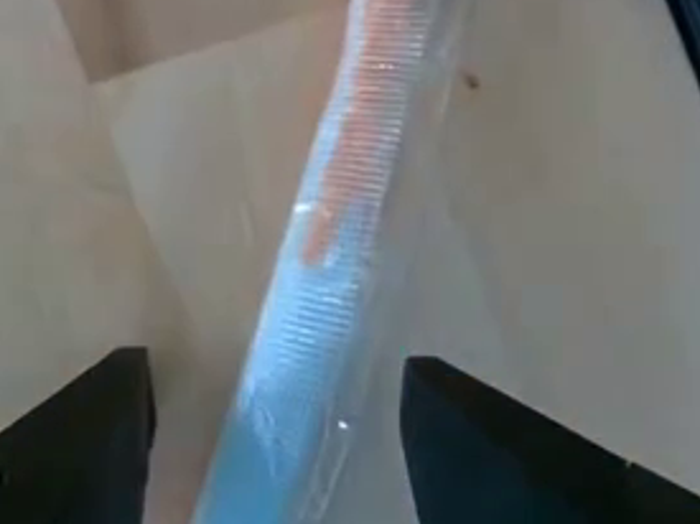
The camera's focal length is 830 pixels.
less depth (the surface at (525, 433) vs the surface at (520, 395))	surface at (525, 433)
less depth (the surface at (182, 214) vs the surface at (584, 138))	surface at (182, 214)
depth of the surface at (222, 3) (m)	0.098
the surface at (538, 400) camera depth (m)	0.112
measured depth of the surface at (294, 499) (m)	0.099
